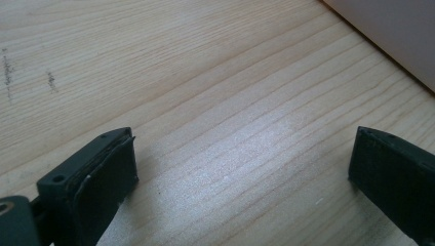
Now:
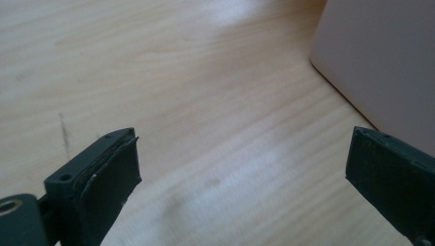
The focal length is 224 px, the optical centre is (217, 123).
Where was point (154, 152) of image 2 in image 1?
[115, 87]
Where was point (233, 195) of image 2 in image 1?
[210, 133]
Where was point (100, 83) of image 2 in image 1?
[55, 16]
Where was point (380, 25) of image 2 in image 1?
out of view
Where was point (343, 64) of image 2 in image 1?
out of view
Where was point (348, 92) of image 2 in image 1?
[355, 16]
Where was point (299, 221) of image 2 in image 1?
[292, 163]
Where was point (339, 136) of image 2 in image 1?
[343, 68]
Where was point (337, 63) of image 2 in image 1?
out of view
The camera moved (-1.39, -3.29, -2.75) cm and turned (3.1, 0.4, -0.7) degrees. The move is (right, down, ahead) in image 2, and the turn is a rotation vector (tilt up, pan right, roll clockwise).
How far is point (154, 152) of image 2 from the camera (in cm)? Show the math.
Match in image 1: (115, 87)
Lens distortion: small
With the camera's turn undone = (115, 87) rotated by (-3.1, -0.4, 0.7) degrees = (114, 98)
Disparity in y = 98 − 152 = -54 px
Pixels from centre = 98 − 123 = -25 px
Depth = (focal length × move down − pixels from centre × move ahead) ÷ disparity = (224 × (-3.29) − (-25) × (-2.75)) ÷ (-54) = (-736.96 − 68.75) ÷ (-54) = -805.71 ÷ (-54) = 14.9 cm
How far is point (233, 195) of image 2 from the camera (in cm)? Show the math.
Match in image 1: (210, 133)
Lens distortion: small
With the camera's turn undone = (210, 133) rotated by (-3.1, -0.4, 0.7) degrees = (208, 145)
Disparity in y = 145 − 195 = -50 px
Pixels from centre = 145 − 123 = 22 px
Depth = (focal length × move down − pixels from centre × move ahead) ÷ disparity = (224 × (-3.29) − 22 × (-2.75)) ÷ (-50) = (-736.96 − (-60.5)) ÷ (-50) = -676.46 ÷ (-50) = 13.5 cm
